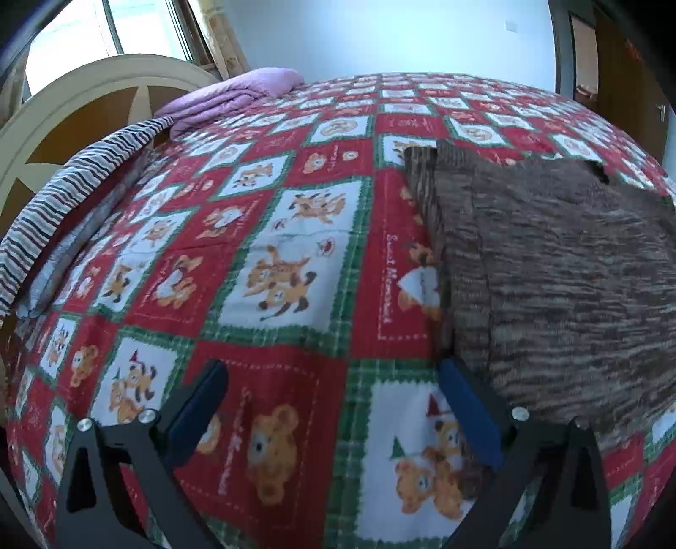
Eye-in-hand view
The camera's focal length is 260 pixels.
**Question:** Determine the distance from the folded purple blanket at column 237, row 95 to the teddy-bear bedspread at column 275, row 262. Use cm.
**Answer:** Around 83.3cm.

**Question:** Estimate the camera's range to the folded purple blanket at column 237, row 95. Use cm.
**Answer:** Around 64.5cm.

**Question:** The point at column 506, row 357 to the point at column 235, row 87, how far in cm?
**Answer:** Around 96.1cm.

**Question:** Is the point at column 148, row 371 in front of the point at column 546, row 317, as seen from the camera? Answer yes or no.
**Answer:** No.

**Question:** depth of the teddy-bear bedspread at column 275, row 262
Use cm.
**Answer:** Around 16.7cm.

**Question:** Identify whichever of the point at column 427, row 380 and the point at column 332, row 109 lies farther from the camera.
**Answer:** The point at column 332, row 109.

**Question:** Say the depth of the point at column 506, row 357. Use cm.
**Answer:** Around 8.6cm.

